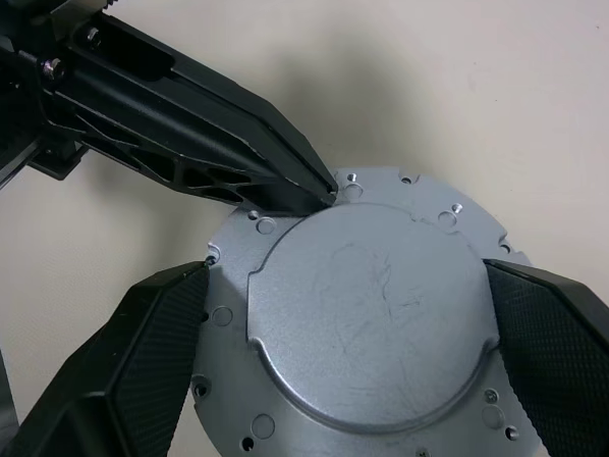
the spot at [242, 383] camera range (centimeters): 8.4
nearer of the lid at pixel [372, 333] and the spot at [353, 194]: lid at pixel [372, 333]
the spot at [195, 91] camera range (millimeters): 90
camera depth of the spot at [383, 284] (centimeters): 9.2
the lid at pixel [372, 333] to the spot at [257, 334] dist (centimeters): 2.5
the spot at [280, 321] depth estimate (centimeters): 8.8
